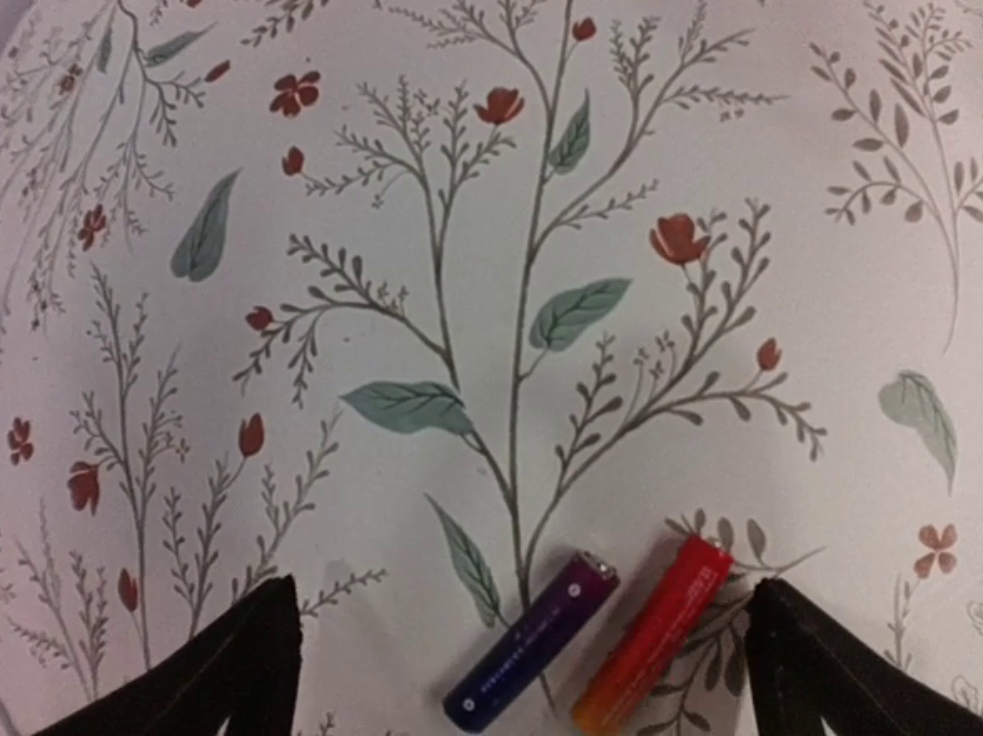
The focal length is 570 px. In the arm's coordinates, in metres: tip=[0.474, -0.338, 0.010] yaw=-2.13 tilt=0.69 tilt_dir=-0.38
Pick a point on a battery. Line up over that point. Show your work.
Battery: at (696, 576)
Where the gripper would land: (525, 614)
Gap right in the picture ~ 0.030 m
Gap up in the picture ~ 0.006 m
Picture right, in the arm's axes = (cos(yaw), sin(yaw)) = (cos(-2.13), sin(-2.13)) = (-0.531, -0.848)
Picture up, in the arm's axes = (-sin(yaw), cos(yaw)) = (0.848, -0.531)
Move = gap right * picture right + gap up * picture up = 0.030 * (-0.531, -0.848) + 0.006 * (0.848, -0.531) = (-0.011, -0.029) m
New position = tip + move = (0.474, -0.338) + (-0.011, -0.029) = (0.463, -0.367) m
Distance to move = sqrt((-0.011)**2 + (-0.029)**2) = 0.031 m
Lined up already (within 0.02 m)? 0.031 >= 0.02, so no
